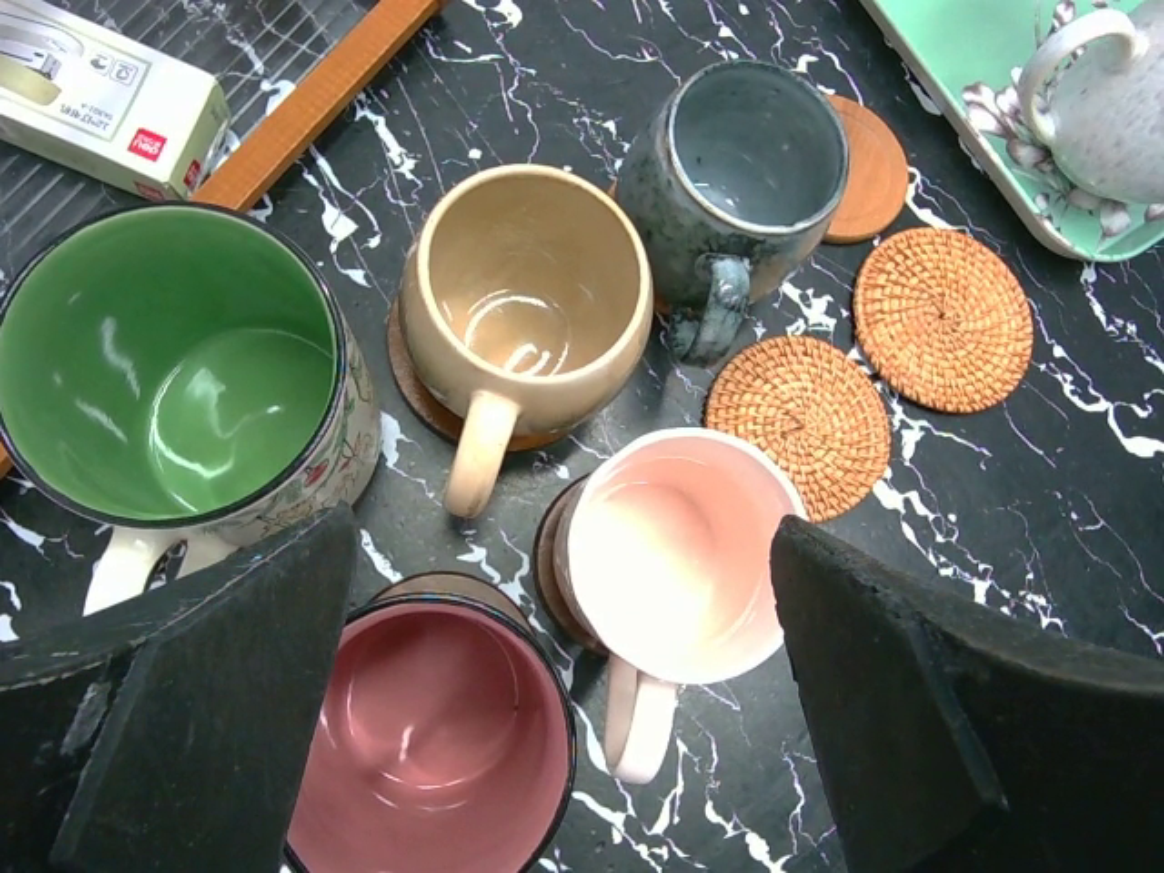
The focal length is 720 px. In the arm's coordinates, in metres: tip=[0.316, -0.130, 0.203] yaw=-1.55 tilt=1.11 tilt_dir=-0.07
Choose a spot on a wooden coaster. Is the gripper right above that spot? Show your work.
Wooden coaster: pixel (939, 304)
Going straight down, the gripper lands at: (495, 574)
Offset right in the image ≈ 0.236 m
Offset up in the image ≈ 0.148 m
Image right, in the arm's axes = (cos(yaw), sin(yaw)) = (cos(-1.55), sin(-1.55)) = (0.021, -1.000)
Image up, in the arm's axes = (-sin(yaw), cos(yaw)) = (1.000, 0.021)
Move = offset right × image right + offset up × image up = 0.236 × (0.021, -1.000) + 0.148 × (1.000, 0.021) = (0.153, -0.233) m
Target = tip + move = (0.316, -0.130) + (0.153, -0.233) = (0.469, -0.363) m
Distance to move = √(0.153² + (-0.233)²) = 0.279 m
Lined up (within 0.02 m)? 0.279 ≥ 0.02, so no
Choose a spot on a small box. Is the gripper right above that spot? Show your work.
Small box: pixel (95, 100)
Going straight down, the gripper lands at: (495, 574)
Offset right in the image ≈ -0.181 m
Offset up in the image ≈ 0.196 m
Image right, in the arm's axes = (cos(yaw), sin(yaw)) = (cos(-1.55), sin(-1.55)) = (0.021, -1.000)
Image up, in the arm's axes = (-sin(yaw), cos(yaw)) = (1.000, 0.021)
Move = offset right × image right + offset up × image up = -0.181 × (0.021, -1.000) + 0.196 × (1.000, 0.021) = (0.192, 0.185) m
Target = tip + move = (0.316, -0.130) + (0.192, 0.185) = (0.508, 0.055) m
Distance to move = √(0.192² + 0.185²) = 0.267 m
Lined up (within 0.02 m)? 0.267 ≥ 0.02, so no
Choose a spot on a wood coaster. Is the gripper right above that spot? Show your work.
Wood coaster: pixel (879, 168)
Going straight down, the gripper lands at: (495, 574)
Offset right in the image ≈ 0.207 m
Offset up in the image ≈ 0.227 m
Image right, in the arm's axes = (cos(yaw), sin(yaw)) = (cos(-1.55), sin(-1.55)) = (0.021, -1.000)
Image up, in the arm's axes = (-sin(yaw), cos(yaw)) = (1.000, 0.021)
Move = offset right × image right + offset up × image up = 0.207 × (0.021, -1.000) + 0.227 × (1.000, 0.021) = (0.231, -0.202) m
Target = tip + move = (0.316, -0.130) + (0.231, -0.202) = (0.547, -0.332) m
Distance to move = √(0.231² + (-0.202)²) = 0.307 m
Lined up (within 0.02 m)? 0.307 ≥ 0.02, so no
